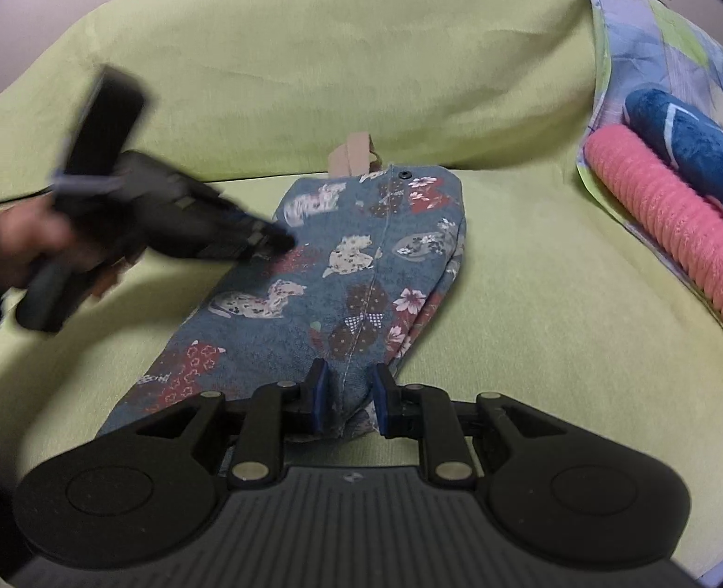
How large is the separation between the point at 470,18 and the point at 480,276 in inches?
15.47

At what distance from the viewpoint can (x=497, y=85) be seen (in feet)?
1.34

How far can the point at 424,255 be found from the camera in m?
0.18

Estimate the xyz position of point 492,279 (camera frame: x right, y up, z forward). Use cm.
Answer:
(10.0, 1.1, 25.0)

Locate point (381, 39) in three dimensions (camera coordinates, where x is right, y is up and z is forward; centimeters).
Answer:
(3.1, 35.1, 38.1)

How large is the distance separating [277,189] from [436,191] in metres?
0.29

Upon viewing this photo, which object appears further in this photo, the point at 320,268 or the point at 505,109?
the point at 505,109

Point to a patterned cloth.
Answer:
[640, 45]

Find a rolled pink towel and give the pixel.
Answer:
[659,212]

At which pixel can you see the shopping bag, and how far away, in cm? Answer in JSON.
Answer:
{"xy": [361, 268], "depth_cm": 17.8}

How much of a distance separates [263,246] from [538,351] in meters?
0.18

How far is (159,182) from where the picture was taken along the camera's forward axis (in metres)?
0.15

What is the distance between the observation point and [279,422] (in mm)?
74

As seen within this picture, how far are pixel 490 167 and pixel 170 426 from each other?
56.8 centimetres

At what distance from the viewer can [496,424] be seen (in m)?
0.07

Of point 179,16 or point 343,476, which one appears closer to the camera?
point 343,476

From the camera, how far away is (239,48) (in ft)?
1.26

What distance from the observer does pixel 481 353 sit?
19.1 cm

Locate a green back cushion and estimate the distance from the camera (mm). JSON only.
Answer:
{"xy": [314, 82], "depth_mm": 420}

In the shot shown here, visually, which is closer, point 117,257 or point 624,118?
point 117,257

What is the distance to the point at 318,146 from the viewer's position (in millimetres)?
481
